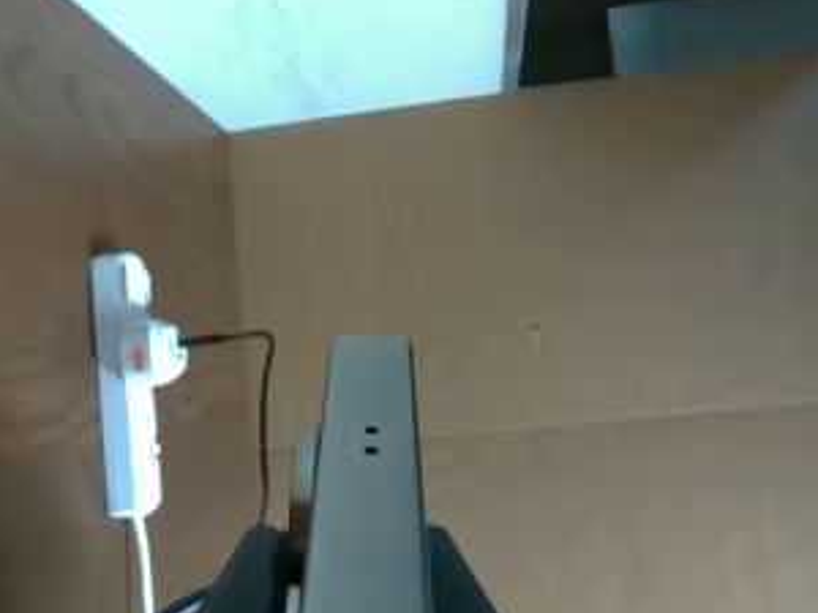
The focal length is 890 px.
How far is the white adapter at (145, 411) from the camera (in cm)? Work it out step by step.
Actual size ≈ 20.7 cm
Endpoints: (133, 255), (153, 510)
Apparent size = √((153 − 133)² + (510 − 255)²) = 256 px
Depth = focal length × actual size ÷ apparent size = 890 × 20.7 ÷ 256 = 72.0 cm
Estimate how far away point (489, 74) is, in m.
1.001
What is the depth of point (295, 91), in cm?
100.6
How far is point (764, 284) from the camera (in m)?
0.998
